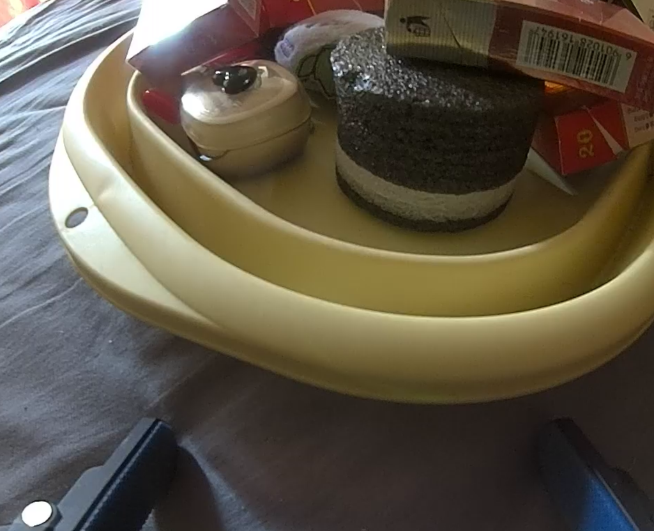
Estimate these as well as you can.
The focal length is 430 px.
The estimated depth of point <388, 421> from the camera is 4.8 inches.
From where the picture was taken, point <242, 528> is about 4.0 inches away.
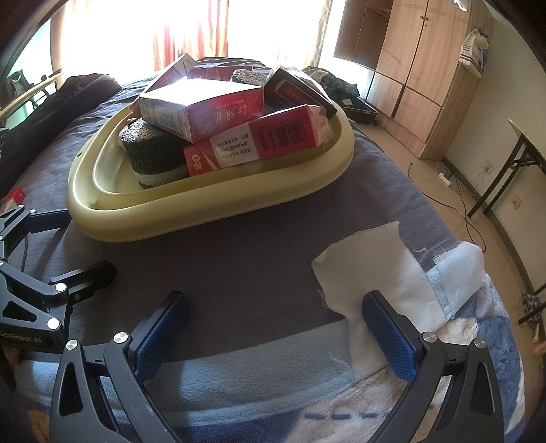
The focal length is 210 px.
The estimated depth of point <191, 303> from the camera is 4.4 inches.
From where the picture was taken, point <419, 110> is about 41.6 inches away.
